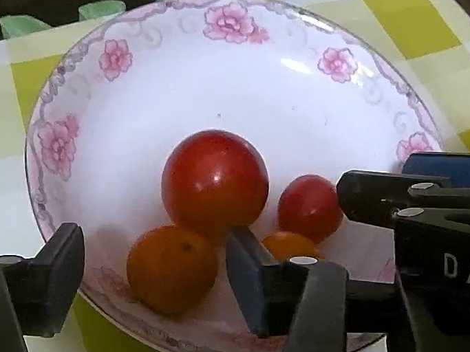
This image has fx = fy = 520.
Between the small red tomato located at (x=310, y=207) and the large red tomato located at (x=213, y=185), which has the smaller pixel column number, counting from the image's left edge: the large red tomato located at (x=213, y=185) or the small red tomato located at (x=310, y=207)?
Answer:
The large red tomato
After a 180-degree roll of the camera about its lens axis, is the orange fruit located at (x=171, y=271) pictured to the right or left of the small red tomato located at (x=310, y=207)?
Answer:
Right
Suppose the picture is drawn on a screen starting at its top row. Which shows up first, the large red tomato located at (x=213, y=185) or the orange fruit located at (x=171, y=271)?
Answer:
The large red tomato
